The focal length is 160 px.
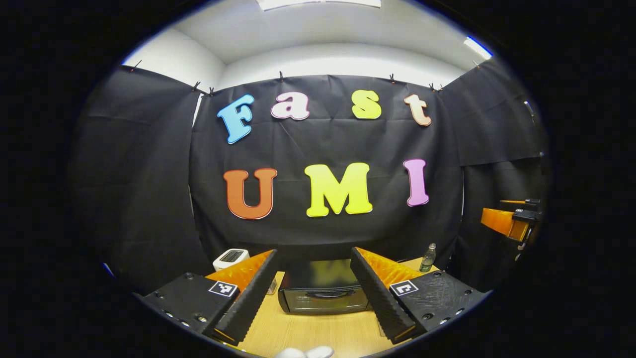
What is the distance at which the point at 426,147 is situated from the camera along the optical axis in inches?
30.48

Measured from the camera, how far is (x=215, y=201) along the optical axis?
0.747m

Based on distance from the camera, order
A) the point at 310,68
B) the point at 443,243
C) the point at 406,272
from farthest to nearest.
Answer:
the point at 310,68, the point at 443,243, the point at 406,272

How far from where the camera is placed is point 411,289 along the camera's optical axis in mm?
56

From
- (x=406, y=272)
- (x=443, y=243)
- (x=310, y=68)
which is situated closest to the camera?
(x=406, y=272)

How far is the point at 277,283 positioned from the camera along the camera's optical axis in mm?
575

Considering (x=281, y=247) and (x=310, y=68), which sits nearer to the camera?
(x=281, y=247)

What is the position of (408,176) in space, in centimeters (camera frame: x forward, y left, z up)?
(76.0, -50.5, 4.0)

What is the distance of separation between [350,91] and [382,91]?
24.0 cm

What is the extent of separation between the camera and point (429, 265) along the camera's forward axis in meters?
0.437

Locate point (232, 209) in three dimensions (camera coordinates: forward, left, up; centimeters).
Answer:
(75.5, 44.6, -15.7)

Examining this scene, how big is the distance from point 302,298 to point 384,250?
1.896ft

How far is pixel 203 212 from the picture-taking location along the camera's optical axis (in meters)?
0.731

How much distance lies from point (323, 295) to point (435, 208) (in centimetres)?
84.1

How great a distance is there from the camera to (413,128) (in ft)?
2.625

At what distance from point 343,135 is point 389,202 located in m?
0.471

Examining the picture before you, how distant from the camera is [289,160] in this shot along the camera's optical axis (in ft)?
2.639

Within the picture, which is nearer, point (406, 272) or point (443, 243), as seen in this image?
point (406, 272)

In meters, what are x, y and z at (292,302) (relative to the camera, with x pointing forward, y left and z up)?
(0.339, 0.069, -0.404)

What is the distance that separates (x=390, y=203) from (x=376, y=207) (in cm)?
7.7

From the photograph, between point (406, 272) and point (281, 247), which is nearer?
point (406, 272)

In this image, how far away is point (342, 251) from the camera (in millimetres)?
730

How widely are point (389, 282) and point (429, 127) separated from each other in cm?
111.8
